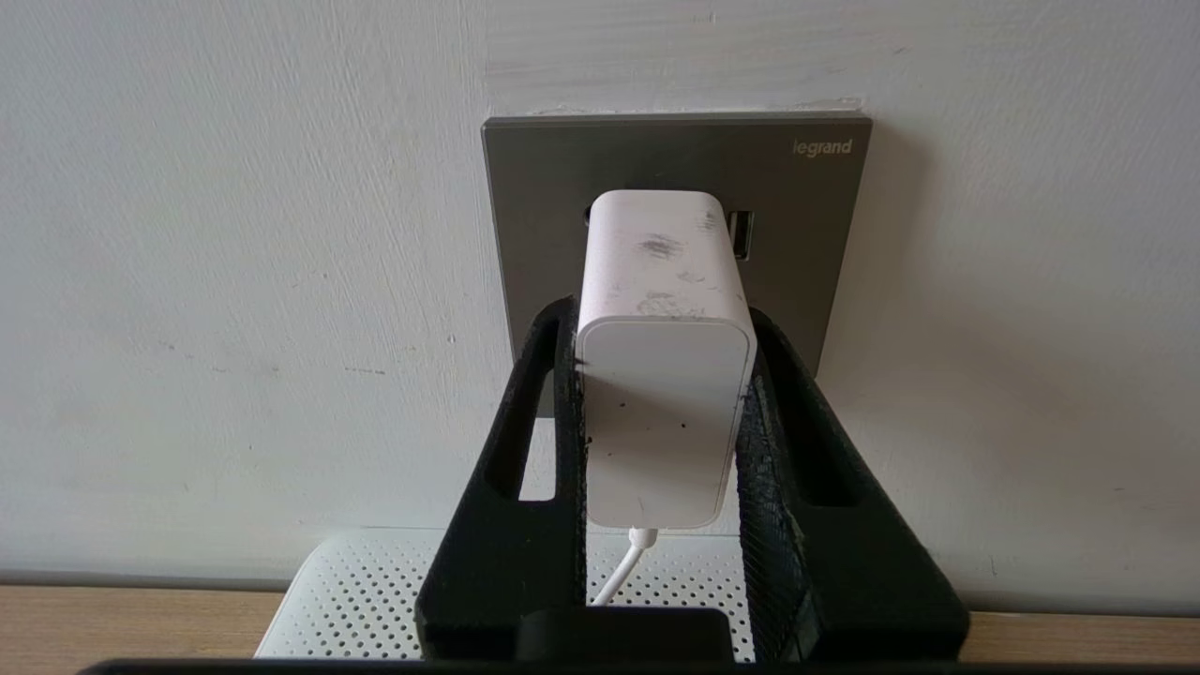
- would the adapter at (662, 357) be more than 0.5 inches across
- yes
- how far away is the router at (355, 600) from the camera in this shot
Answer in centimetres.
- 20.4 centimetres, roughly.
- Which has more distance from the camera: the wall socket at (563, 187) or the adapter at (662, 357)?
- My answer is the wall socket.
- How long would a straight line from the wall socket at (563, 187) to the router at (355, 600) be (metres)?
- Somewhere around 0.158 metres.
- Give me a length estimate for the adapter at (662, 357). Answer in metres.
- About 0.072 metres, I think.
